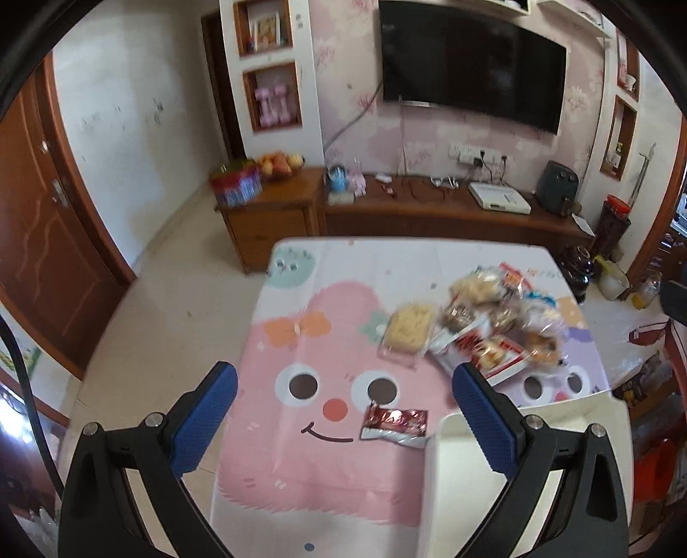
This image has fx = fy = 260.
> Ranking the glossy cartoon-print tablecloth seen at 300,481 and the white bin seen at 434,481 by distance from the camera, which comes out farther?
glossy cartoon-print tablecloth
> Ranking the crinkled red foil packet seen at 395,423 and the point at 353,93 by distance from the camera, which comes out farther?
point at 353,93
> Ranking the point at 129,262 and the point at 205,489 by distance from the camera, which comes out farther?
point at 129,262
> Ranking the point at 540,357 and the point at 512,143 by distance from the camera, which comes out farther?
point at 512,143
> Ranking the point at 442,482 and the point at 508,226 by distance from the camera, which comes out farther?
point at 508,226
